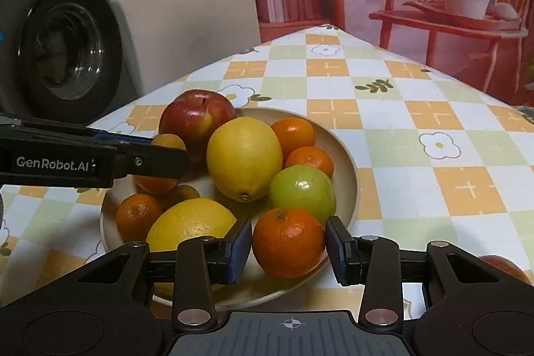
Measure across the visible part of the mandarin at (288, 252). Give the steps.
Actual span ≈ 3.4 cm
Edge pixels: (288, 207), (288, 278)
Span in pixels = 278 - 207 = 71 px
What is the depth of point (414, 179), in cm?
24.8
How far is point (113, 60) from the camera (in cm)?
99.3
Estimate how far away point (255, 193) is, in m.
0.209
